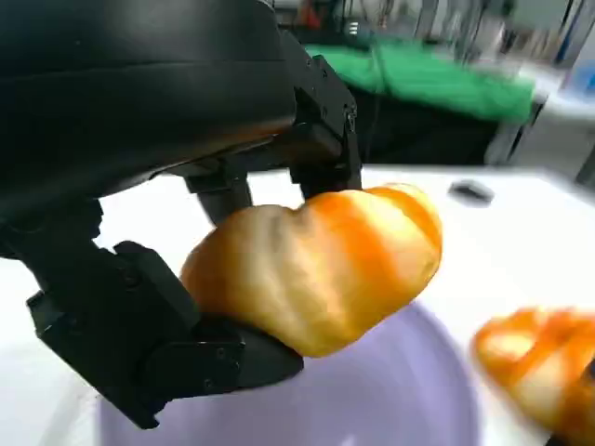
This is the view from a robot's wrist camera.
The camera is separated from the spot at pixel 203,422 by 7.6 inches.
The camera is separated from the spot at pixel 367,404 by 8.4 inches.
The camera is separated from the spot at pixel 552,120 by 31.8 inches.
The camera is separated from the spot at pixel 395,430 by 7.9 inches.
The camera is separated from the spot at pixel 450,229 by 16.3 inches.
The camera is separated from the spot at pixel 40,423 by 7.3 inches.
